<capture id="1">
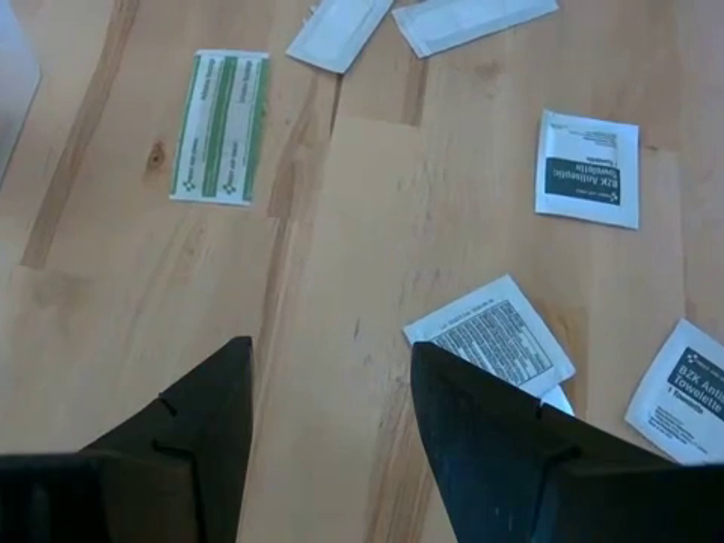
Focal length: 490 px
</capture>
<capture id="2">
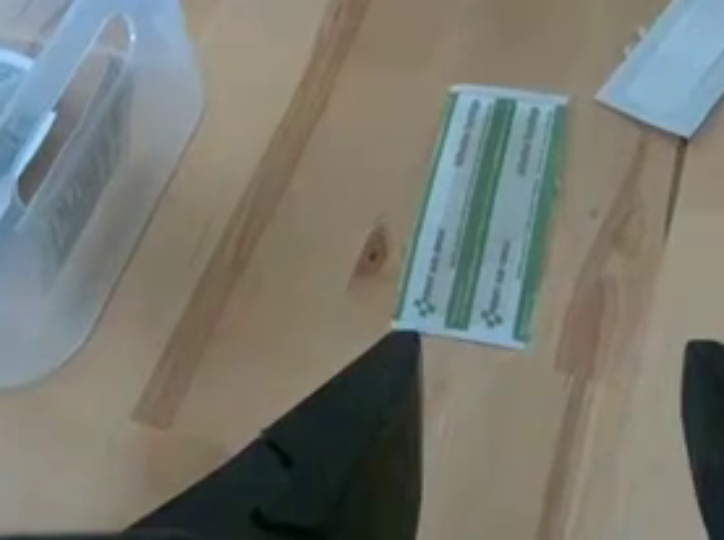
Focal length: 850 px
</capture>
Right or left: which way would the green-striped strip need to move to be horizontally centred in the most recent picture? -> left
